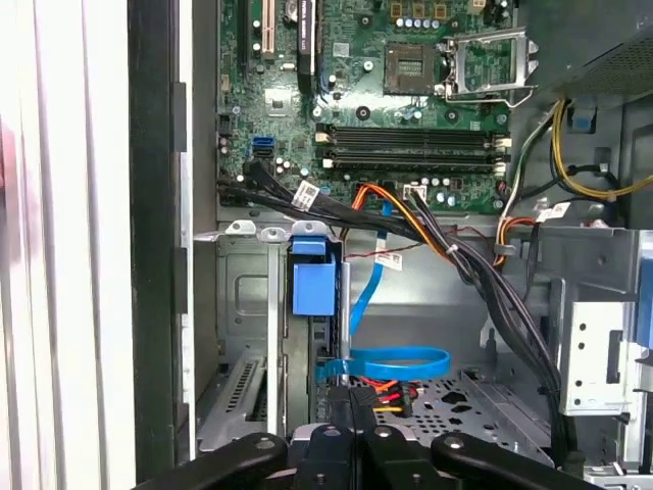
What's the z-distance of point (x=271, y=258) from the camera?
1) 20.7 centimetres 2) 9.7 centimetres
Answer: 1
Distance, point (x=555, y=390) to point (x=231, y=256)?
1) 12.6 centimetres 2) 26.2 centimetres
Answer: 2
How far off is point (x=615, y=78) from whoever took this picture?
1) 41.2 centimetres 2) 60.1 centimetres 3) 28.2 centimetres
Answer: 3
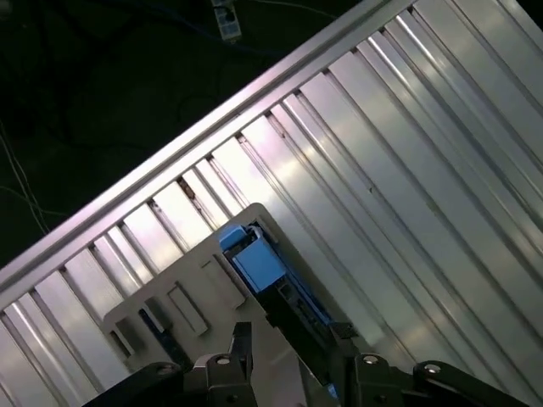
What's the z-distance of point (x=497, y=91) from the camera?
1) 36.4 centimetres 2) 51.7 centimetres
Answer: 1
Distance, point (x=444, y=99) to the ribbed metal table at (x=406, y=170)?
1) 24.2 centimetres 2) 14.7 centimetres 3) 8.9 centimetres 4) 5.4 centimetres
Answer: 3
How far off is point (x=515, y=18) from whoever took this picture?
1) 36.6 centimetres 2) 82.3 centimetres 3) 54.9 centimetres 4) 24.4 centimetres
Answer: 1
